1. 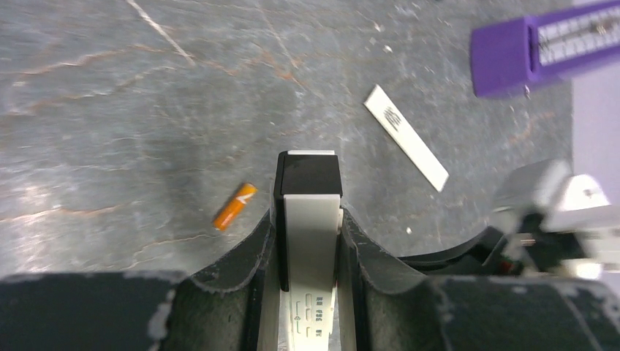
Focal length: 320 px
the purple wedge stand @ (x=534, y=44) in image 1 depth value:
0.38 meters
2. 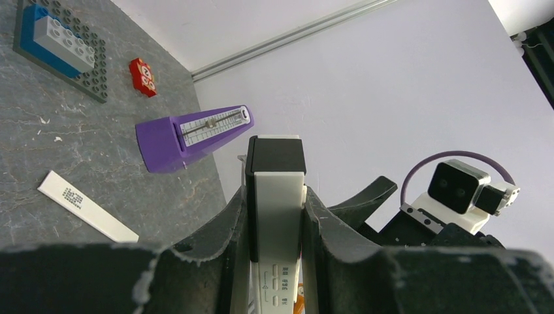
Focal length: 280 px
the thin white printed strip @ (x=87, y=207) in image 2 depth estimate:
0.35 meters
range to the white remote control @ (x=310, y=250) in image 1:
0.12 meters
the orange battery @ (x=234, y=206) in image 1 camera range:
0.24 meters
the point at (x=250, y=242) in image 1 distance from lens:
0.10 meters
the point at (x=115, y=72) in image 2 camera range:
0.51 meters
